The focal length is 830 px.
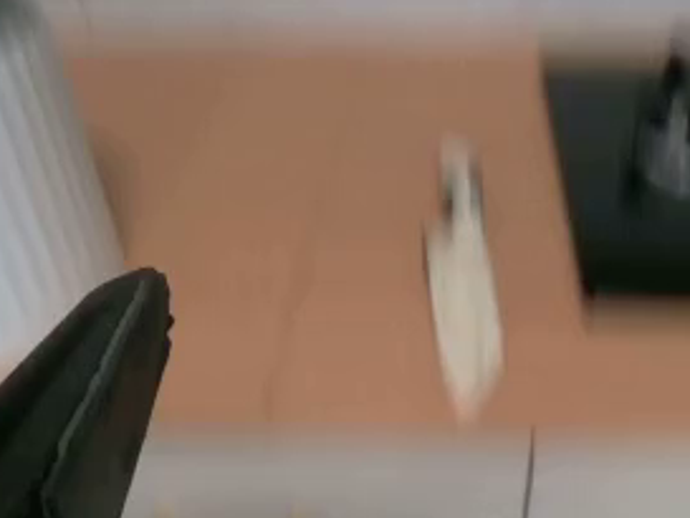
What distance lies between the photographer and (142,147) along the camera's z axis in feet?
2.403

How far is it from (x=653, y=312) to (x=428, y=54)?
44.3 cm

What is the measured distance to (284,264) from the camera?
0.589 metres

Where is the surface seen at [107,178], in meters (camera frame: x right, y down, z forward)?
(-0.190, -0.064, 0.693)

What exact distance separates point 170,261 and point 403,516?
242 mm

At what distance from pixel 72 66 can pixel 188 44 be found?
0.396ft

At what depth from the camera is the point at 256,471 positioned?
0.536 meters

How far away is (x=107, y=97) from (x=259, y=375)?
0.421 m

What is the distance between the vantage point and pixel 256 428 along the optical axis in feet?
1.579

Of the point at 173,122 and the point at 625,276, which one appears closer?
the point at 625,276

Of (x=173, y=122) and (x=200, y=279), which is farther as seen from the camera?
(x=173, y=122)

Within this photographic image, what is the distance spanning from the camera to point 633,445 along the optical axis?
0.480m

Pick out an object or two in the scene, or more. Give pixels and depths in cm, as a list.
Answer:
- knife (466, 279): 54.6 cm
- counter (251, 210): 64.6 cm

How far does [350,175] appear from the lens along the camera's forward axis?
680 mm

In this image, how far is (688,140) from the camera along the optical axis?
0.676 m

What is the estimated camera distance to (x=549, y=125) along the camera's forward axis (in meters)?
0.729

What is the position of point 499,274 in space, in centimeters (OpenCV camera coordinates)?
(10.7, 1.1, 56.5)
